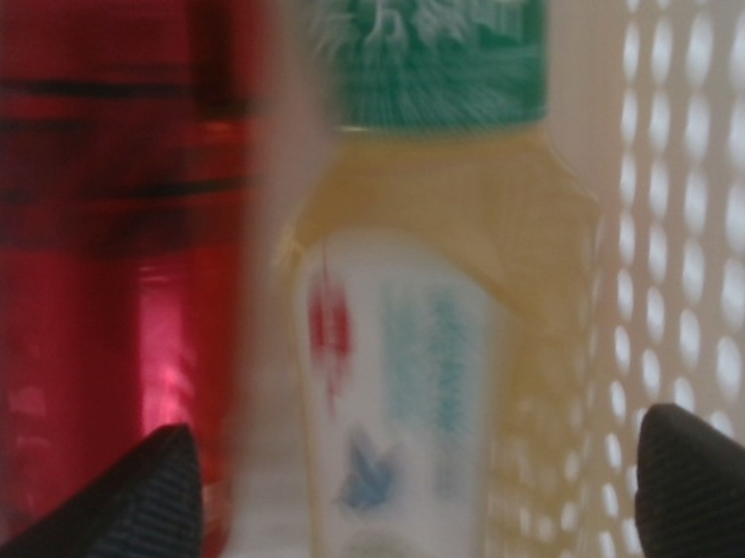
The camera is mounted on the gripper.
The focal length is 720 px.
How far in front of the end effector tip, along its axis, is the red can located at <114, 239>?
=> About 7.7 cm
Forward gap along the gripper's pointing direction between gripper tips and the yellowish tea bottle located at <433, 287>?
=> About 7.2 cm
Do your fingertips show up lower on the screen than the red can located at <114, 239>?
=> Yes
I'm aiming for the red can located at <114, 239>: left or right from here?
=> Left
